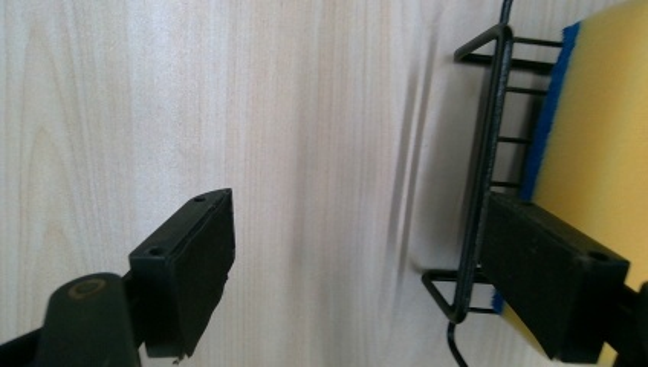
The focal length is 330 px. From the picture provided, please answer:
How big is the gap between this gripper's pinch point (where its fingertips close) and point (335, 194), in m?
0.048

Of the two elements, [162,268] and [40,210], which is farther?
[40,210]

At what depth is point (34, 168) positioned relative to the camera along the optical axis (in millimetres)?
149

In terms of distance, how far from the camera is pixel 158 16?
141 mm

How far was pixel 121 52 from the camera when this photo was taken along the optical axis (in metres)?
0.143

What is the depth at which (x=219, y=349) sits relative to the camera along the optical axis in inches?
6.73

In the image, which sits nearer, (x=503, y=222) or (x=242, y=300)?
(x=503, y=222)

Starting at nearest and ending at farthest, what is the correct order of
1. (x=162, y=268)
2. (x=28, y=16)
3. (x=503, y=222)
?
(x=162, y=268) → (x=503, y=222) → (x=28, y=16)

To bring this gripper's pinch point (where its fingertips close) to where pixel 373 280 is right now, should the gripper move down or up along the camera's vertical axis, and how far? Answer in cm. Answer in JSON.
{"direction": "down", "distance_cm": 4.3}

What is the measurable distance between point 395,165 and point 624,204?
8.4 centimetres

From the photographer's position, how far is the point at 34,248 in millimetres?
156

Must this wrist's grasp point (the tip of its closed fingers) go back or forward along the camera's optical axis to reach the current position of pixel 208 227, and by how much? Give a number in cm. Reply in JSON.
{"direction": "back", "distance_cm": 3.4}

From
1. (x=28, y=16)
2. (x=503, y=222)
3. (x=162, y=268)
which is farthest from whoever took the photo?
(x=28, y=16)

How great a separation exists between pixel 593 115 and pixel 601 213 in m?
0.030

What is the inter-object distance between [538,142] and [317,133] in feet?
0.291

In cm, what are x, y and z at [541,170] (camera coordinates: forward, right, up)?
(11.7, 7.7, 0.4)

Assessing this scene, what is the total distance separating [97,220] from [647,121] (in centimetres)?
20.9

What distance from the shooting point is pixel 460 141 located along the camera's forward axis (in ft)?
0.523

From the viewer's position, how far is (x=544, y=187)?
116 millimetres

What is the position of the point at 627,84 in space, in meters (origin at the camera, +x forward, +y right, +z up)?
(0.093, 0.086, 0.028)

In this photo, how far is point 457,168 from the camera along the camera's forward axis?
16.2 cm

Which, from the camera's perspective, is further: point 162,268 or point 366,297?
point 366,297

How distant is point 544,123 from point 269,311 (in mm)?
147

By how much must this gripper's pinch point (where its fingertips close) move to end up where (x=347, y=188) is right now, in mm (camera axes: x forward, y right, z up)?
(48, 3, 4)

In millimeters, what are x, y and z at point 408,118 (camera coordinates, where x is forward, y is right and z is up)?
(156, 40, 30)

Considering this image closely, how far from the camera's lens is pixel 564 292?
60 mm

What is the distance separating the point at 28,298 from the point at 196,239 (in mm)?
151
